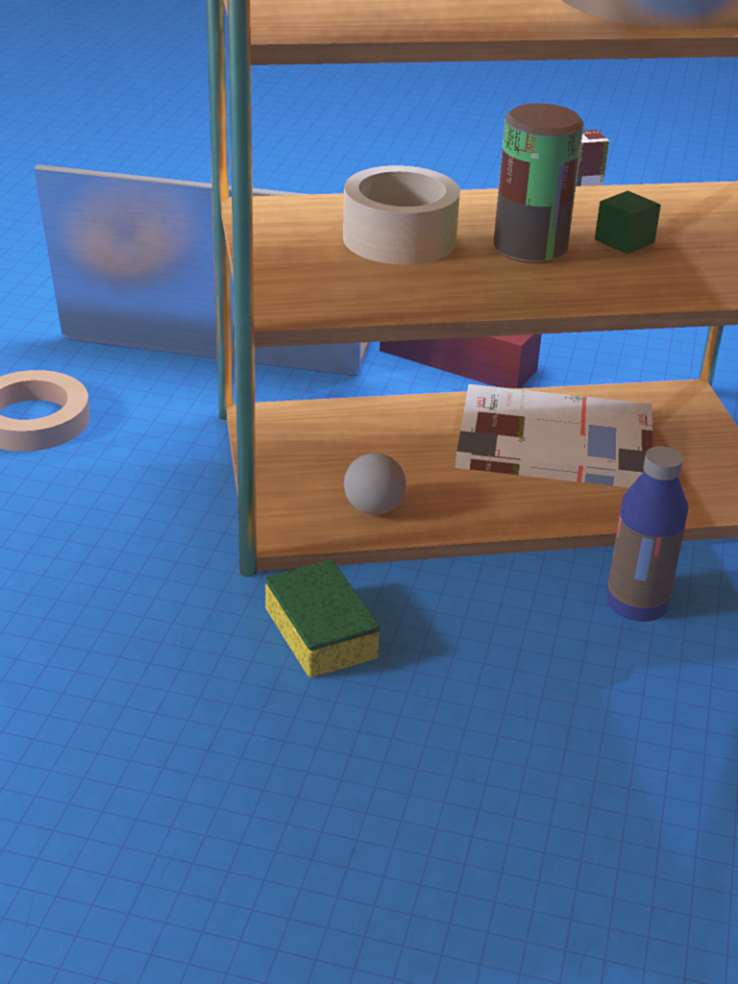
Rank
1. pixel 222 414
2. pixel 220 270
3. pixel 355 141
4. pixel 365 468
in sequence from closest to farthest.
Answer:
pixel 365 468 < pixel 220 270 < pixel 222 414 < pixel 355 141

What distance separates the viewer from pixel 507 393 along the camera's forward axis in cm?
145.8

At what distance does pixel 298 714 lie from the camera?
1.115 metres

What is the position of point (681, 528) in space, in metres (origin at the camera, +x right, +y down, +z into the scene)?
(0.259, 0.030, 1.176)

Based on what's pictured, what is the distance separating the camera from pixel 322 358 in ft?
5.019

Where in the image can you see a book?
(553,435)

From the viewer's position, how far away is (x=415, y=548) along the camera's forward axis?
4.175ft

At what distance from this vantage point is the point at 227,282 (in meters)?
1.370

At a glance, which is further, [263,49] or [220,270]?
[220,270]

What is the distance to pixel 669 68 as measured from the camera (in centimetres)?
240.1

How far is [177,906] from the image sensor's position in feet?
3.154

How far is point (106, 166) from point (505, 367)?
76.1cm

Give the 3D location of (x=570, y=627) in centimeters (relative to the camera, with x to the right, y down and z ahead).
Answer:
(17.1, 11.6, 121.1)

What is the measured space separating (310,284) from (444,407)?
1.040ft

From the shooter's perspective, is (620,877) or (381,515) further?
(381,515)

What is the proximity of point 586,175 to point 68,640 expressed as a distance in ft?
2.899

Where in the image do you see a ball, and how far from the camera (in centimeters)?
(375, 483), 127.2 centimeters

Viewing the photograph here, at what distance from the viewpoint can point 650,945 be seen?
3.116 feet

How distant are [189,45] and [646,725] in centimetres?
167.9
